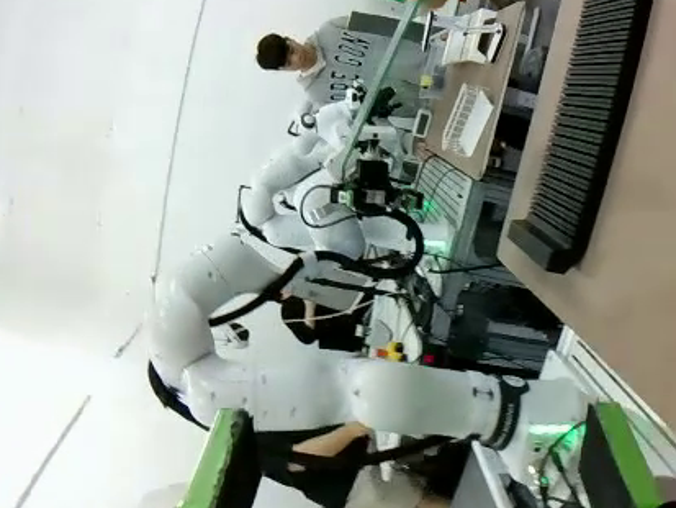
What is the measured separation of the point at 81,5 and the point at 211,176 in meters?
1.992

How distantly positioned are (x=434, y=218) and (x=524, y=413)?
4.658 feet

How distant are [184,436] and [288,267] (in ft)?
10.812

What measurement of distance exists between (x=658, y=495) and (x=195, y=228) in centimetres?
546.8

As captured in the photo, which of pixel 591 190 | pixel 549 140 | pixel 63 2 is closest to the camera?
pixel 591 190

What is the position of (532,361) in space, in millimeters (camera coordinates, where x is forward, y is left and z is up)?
(2386, -824, -461)

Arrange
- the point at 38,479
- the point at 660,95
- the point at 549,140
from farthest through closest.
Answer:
the point at 38,479
the point at 549,140
the point at 660,95

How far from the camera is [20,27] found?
4598mm

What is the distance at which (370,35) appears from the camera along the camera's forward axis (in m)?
2.635

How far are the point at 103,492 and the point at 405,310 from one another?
7.473 feet

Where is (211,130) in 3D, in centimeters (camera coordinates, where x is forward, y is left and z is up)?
(506.8, 112.7, 108.5)

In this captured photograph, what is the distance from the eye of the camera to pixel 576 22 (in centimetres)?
86.1

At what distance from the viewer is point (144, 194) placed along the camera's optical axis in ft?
17.167

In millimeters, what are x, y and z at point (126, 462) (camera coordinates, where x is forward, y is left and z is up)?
(3516, 1397, -1344)

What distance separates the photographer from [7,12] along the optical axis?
4.535m

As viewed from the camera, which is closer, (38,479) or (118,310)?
(38,479)

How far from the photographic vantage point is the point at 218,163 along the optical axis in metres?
5.175

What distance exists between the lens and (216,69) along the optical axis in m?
4.879

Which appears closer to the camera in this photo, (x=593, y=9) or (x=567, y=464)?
(x=593, y=9)

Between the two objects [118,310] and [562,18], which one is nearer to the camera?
[562,18]

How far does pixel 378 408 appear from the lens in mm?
857

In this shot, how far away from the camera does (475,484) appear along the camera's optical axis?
3.828 feet

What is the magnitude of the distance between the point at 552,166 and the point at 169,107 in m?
4.664
